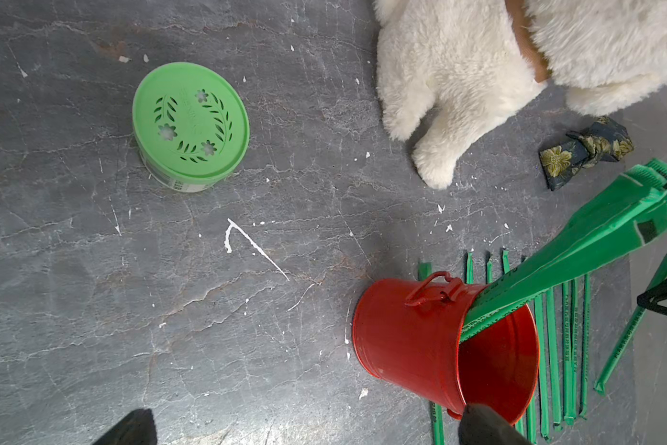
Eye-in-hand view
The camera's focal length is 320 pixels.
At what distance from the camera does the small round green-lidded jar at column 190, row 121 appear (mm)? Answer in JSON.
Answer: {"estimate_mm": 194}
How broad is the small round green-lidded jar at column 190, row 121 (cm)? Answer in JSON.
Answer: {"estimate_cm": 6.7}
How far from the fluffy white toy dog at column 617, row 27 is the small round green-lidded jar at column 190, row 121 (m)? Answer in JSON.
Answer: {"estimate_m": 0.277}
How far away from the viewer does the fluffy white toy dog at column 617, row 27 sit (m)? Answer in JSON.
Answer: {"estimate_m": 0.206}
